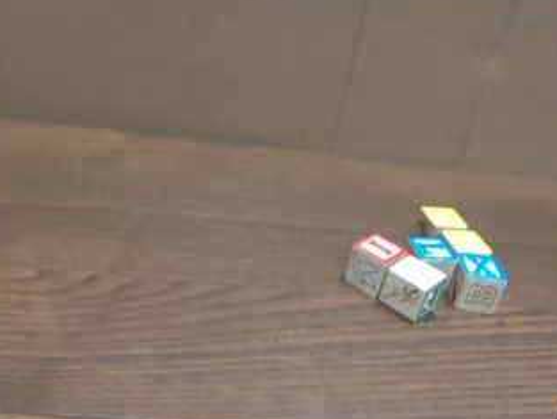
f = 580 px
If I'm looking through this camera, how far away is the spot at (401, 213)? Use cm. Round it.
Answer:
54 cm
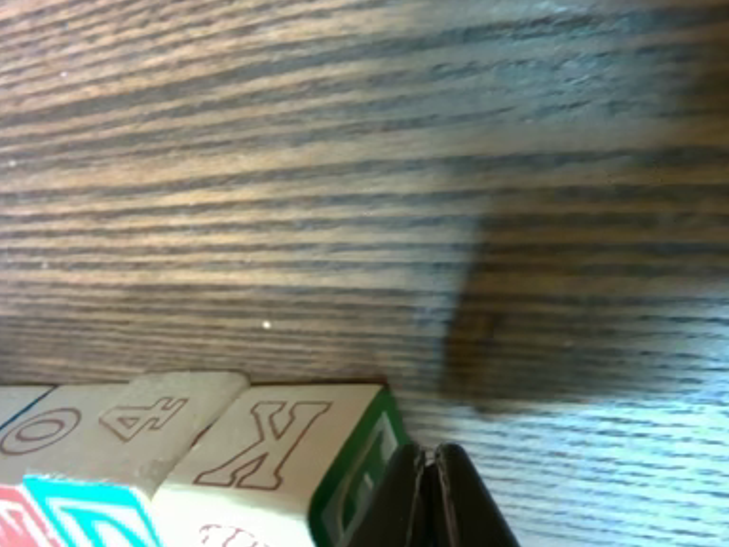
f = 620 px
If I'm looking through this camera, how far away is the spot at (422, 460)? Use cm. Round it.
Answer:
9 cm
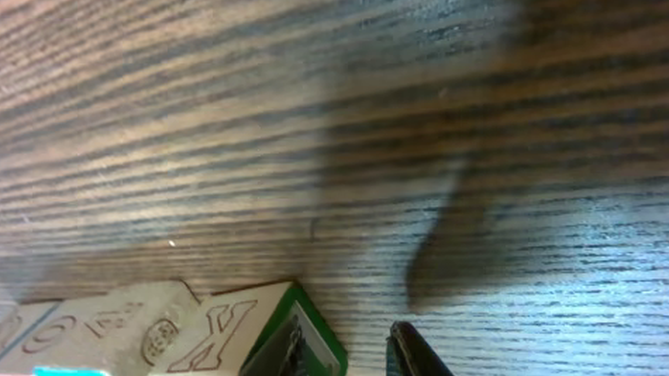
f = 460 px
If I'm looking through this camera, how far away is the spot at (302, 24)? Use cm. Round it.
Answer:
8 cm
